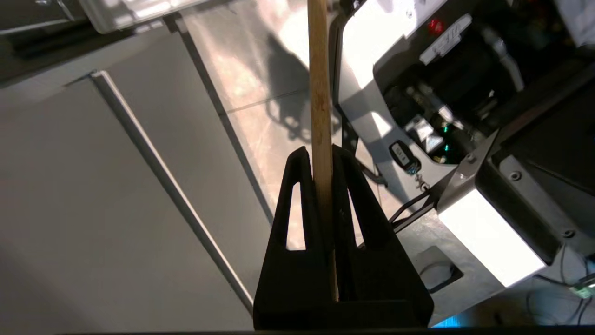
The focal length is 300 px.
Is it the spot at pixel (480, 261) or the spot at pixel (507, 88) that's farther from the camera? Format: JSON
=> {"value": "spot at pixel (507, 88)"}
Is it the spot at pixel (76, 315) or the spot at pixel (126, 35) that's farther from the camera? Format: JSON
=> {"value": "spot at pixel (126, 35)"}
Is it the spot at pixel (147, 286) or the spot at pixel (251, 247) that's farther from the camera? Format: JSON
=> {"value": "spot at pixel (251, 247)"}
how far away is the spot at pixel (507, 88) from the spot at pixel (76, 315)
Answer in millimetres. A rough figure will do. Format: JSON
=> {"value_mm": 802}
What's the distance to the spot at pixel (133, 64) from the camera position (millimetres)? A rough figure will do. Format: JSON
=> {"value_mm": 475}
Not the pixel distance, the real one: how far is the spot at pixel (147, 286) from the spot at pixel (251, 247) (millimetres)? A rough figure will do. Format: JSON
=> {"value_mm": 409}
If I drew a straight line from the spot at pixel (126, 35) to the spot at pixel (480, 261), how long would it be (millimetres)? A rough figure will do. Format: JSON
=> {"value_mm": 707}
